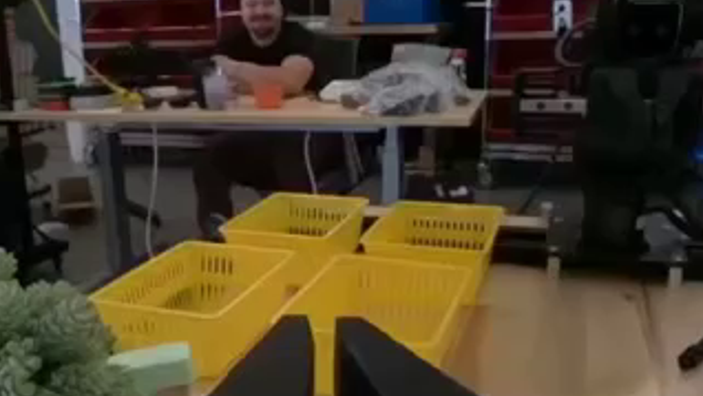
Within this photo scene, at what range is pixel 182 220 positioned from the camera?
361.6cm

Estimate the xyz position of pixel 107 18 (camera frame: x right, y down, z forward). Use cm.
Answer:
(-160.4, -117.1, 457.8)

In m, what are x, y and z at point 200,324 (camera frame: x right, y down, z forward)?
(-0.107, 0.088, 0.490)

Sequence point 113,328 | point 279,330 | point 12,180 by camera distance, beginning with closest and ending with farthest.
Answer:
1. point 279,330
2. point 113,328
3. point 12,180

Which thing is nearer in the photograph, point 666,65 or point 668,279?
point 666,65

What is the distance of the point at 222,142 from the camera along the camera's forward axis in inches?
111.87

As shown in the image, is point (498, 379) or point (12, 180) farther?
point (12, 180)

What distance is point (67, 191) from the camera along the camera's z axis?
3886 mm

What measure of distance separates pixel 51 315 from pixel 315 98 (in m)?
2.314

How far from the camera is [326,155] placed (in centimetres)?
273.1

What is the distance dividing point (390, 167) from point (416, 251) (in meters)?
1.911

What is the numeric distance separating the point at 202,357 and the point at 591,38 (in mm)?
428

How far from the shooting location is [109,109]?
2.516m

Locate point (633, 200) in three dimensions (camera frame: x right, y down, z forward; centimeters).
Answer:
(26.6, 0.3, 72.0)

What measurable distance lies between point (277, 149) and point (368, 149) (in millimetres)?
413

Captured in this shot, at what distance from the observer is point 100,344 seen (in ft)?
1.083

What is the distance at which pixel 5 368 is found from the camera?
282 millimetres

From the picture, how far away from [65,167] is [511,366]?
4094 mm

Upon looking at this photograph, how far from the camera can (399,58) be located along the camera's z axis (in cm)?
253.9

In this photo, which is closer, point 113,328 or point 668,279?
point 113,328

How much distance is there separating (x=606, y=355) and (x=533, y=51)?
358.7 centimetres

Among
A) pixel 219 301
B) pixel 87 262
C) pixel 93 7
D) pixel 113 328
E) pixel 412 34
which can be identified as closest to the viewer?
pixel 113 328

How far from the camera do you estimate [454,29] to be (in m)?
4.076
